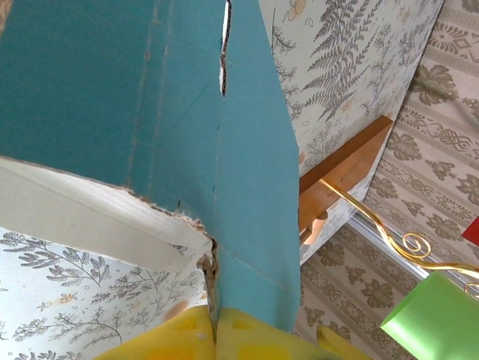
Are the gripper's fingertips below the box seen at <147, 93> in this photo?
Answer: Yes.
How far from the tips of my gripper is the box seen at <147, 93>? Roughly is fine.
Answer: The box seen at <147, 93> is located 6 cm from the end effector's fingertips.
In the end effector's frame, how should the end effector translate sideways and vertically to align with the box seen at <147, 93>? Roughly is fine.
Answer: To line the gripper up with the box seen at <147, 93> in its own frame, it should move 2 cm left and 6 cm up.
